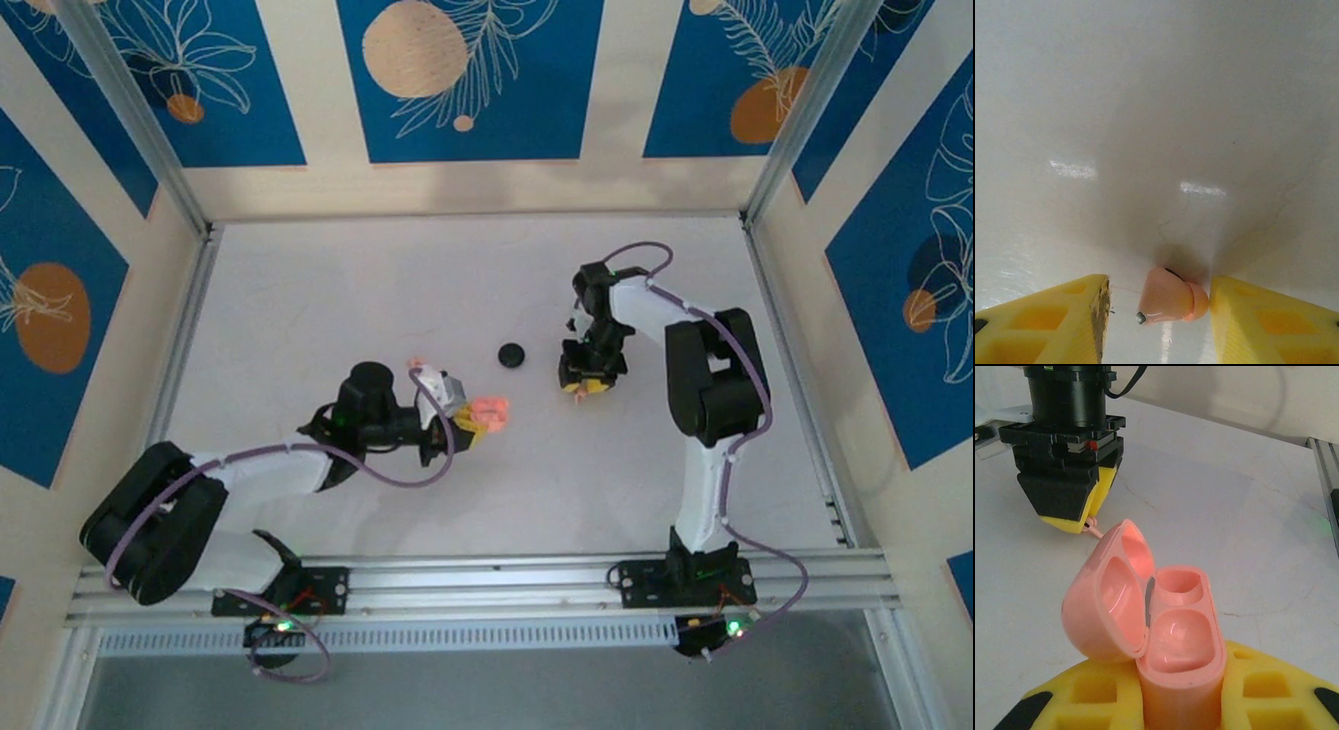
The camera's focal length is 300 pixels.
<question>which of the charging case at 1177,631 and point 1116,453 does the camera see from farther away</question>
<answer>point 1116,453</answer>
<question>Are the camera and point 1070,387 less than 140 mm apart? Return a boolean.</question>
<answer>false</answer>
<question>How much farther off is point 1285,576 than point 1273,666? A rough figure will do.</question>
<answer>approx. 234 mm</answer>
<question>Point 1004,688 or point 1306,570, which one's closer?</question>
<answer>point 1004,688</answer>
